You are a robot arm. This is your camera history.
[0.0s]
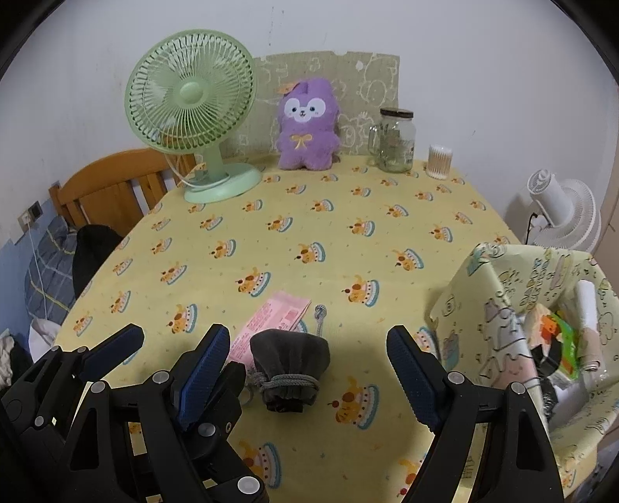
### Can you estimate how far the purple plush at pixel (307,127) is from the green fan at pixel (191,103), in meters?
Roughly 0.250 metres

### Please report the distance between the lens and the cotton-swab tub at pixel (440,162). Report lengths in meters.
Roughly 0.448 metres

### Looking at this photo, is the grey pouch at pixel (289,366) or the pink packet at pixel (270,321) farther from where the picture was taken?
The pink packet

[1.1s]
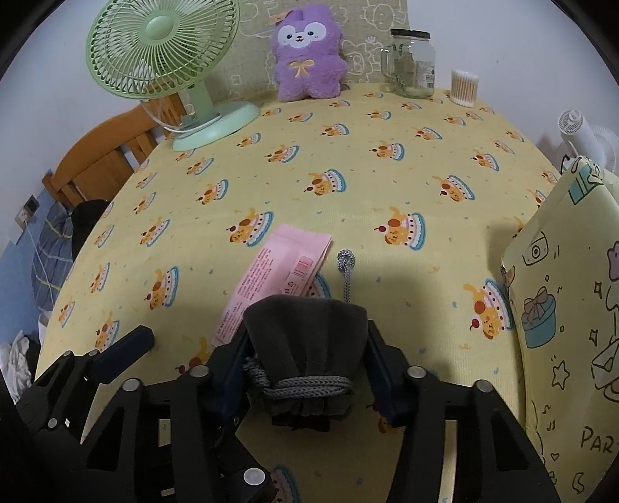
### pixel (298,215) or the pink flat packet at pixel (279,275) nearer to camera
The pink flat packet at pixel (279,275)

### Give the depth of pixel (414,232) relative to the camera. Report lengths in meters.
Roughly 0.160 metres

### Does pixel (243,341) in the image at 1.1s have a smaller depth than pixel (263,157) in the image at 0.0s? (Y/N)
Y

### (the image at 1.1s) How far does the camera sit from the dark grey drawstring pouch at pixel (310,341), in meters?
Roughly 0.090 metres

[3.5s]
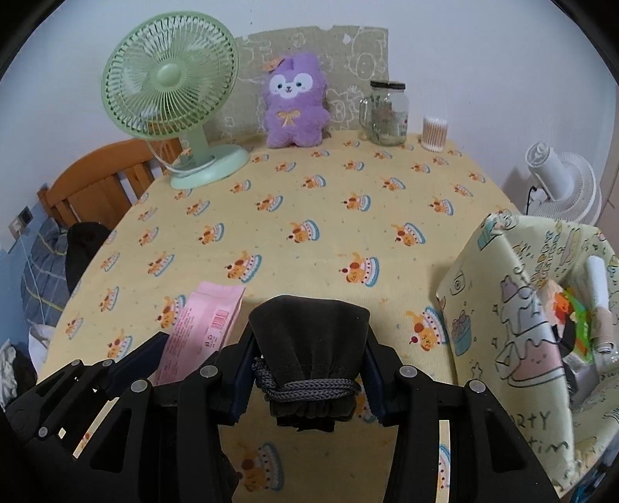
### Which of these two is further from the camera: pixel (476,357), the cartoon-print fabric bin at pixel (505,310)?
Pixel (476,357)

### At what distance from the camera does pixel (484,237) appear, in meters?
Roughly 0.114 metres

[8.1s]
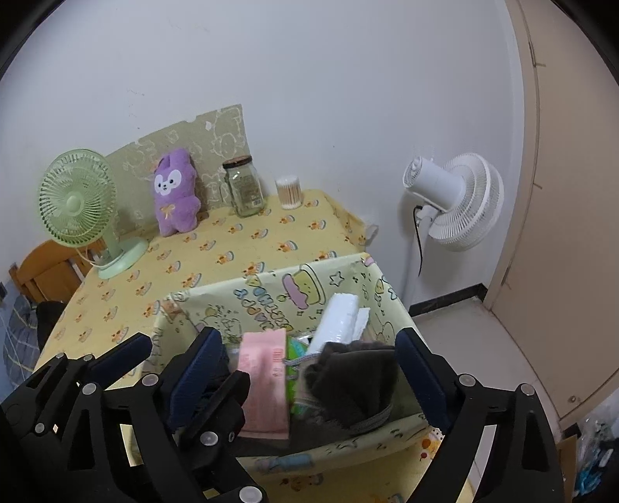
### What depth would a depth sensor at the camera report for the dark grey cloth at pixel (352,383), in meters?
Roughly 0.103 metres

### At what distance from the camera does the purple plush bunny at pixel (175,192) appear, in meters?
Roughly 0.520 metres

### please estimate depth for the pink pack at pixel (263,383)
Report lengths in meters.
Roughly 0.159 metres

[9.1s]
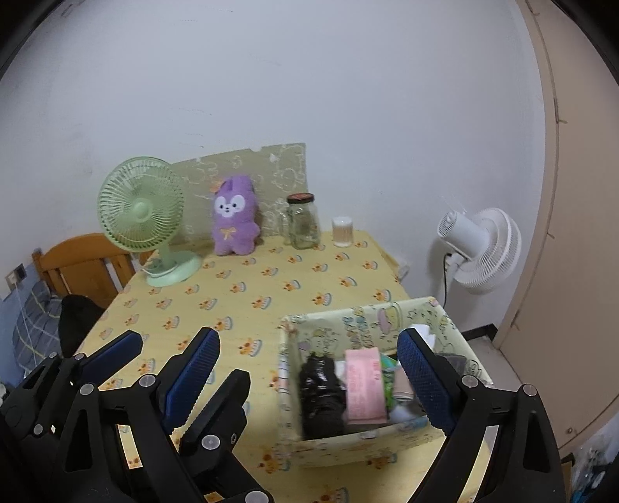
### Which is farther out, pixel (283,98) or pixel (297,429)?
Pixel (283,98)

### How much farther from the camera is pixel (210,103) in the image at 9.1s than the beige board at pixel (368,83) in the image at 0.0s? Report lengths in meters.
0.100 metres

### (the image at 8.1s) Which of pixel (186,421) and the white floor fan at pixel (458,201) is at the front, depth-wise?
Pixel (186,421)

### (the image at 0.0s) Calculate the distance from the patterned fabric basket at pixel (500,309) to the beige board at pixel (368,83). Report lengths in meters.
Roughly 0.565 metres

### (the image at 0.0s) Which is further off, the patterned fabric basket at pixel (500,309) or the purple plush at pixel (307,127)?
The purple plush

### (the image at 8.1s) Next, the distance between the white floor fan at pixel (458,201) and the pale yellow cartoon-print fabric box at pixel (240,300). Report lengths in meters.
Roughly 0.580 metres

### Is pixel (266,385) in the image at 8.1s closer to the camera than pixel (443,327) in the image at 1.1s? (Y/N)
N

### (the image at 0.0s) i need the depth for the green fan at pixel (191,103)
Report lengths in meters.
Roughly 0.273 metres

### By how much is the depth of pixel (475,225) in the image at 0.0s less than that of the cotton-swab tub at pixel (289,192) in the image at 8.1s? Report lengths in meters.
0.230 metres

